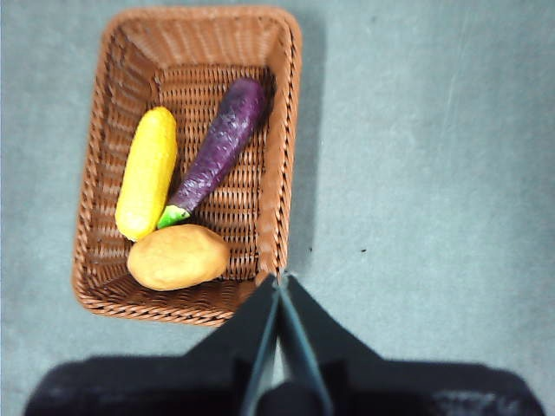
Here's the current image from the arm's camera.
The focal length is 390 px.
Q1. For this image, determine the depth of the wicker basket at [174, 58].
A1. 409 millimetres

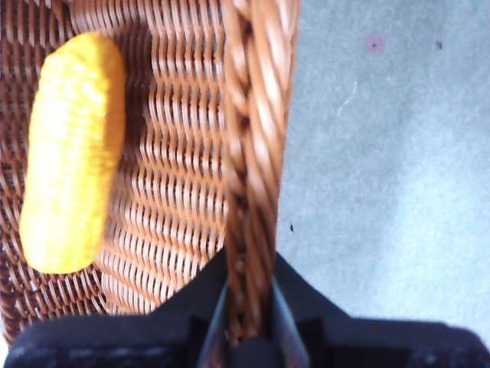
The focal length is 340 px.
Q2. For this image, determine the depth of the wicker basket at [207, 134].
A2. 159 millimetres

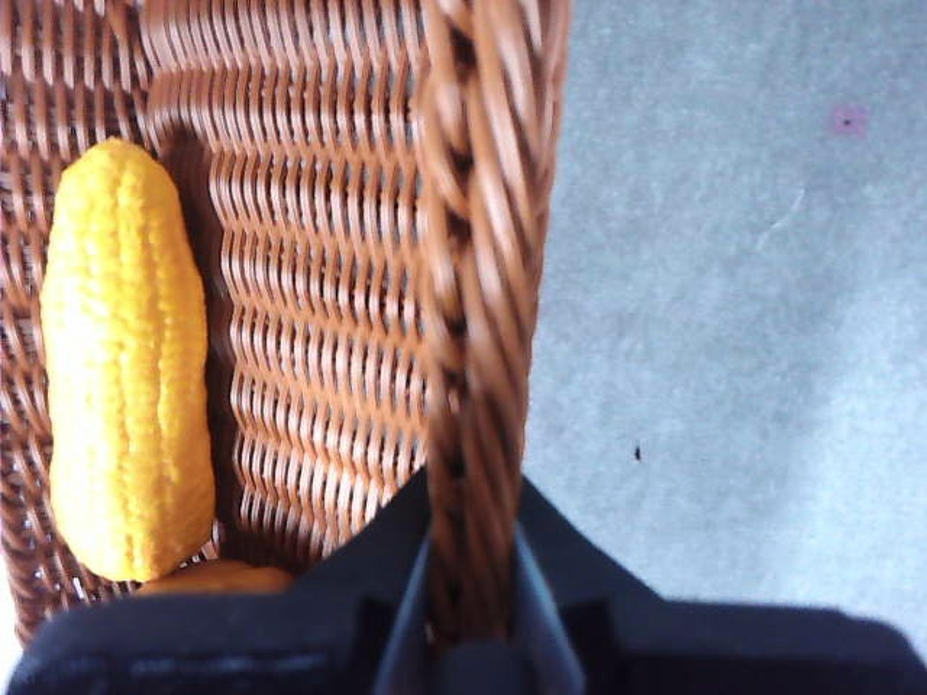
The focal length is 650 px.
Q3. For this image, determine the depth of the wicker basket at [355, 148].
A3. 156 millimetres

